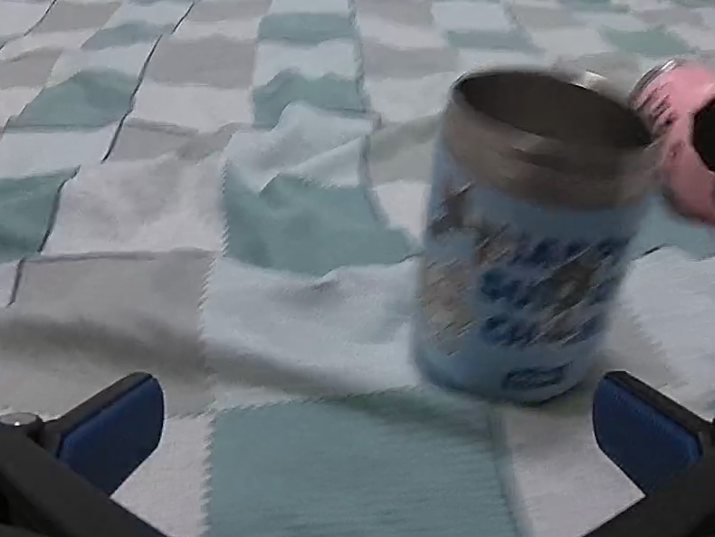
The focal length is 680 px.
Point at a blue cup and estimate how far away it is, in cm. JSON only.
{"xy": [519, 242], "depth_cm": 21.7}
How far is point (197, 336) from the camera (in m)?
0.25
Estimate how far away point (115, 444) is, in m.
0.12
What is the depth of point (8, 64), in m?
0.60
